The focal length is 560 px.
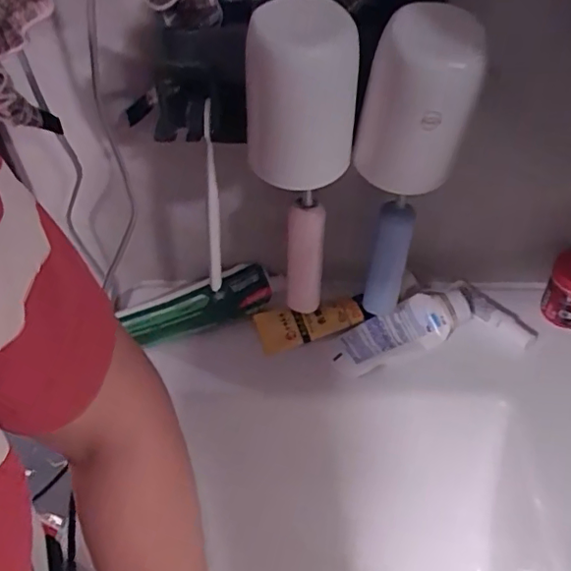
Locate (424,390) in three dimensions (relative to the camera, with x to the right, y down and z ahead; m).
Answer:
(0.129, 0.098, 0.524)

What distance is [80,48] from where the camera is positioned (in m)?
0.422

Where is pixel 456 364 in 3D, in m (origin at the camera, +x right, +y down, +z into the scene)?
(0.162, 0.075, 0.534)

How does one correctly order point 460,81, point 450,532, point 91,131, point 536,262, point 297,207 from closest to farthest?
point 460,81
point 297,207
point 91,131
point 450,532
point 536,262

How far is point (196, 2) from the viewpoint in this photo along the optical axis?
0.353 m

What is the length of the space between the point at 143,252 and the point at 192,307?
7.9 cm

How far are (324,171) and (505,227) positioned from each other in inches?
11.02

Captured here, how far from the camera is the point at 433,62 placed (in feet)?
0.895

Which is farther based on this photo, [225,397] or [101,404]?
[225,397]

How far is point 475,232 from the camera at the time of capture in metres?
0.558

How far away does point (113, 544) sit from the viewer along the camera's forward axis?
0.309 m

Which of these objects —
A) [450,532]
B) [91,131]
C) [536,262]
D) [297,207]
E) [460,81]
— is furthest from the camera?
[536,262]

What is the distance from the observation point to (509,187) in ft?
1.592

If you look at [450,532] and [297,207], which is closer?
[297,207]

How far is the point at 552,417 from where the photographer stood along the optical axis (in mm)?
490

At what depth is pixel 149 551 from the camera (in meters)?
0.306

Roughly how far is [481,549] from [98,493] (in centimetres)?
37.4

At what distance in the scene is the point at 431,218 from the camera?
54.6cm

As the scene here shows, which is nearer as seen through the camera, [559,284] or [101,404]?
[101,404]

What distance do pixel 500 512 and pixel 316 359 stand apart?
0.214 m

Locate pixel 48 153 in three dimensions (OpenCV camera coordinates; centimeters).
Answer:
(-18.5, -10.3, 44.1)

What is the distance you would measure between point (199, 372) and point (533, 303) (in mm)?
357

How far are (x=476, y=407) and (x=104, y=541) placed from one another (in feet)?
1.099
